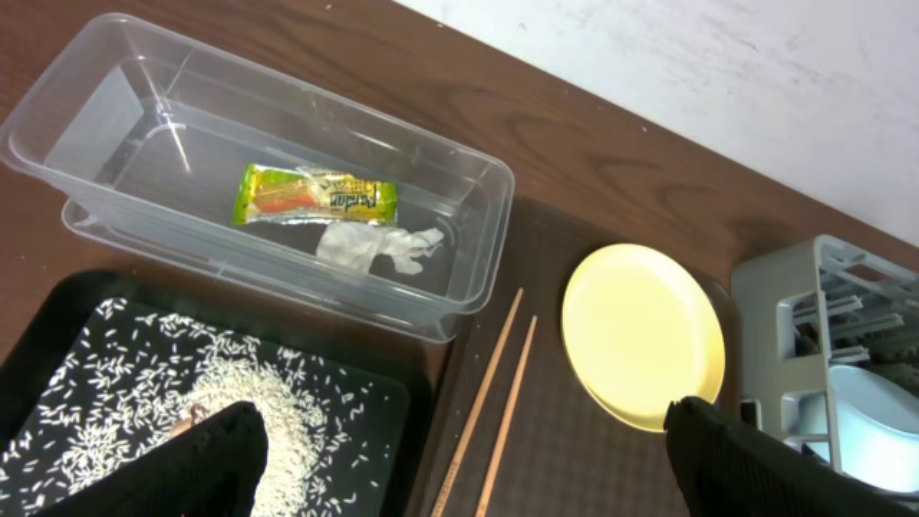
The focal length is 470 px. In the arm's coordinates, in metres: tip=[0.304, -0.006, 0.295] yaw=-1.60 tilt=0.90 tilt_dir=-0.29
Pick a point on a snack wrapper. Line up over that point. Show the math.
Snack wrapper: at (310, 194)
Going straight down, the gripper lands at: (338, 446)
Offset right in the image ~ -0.048 m
Offset up in the image ~ 0.205 m
Image right, in the arm's axes = (cos(yaw), sin(yaw)) = (cos(-1.60), sin(-1.60)) = (-0.029, -1.000)
Image up, in the arm's axes = (-sin(yaw), cos(yaw)) = (1.000, -0.029)
Move = offset right * image right + offset up * image up = -0.048 * (-0.029, -1.000) + 0.205 * (1.000, -0.029) = (0.206, 0.042) m
Target = tip + move = (0.304, -0.006) + (0.206, 0.042) = (0.510, 0.036) m
Distance to move = sqrt(0.206**2 + 0.042**2) = 0.210 m
Already lined up (within 0.02 m)? 0.210 >= 0.02, so no
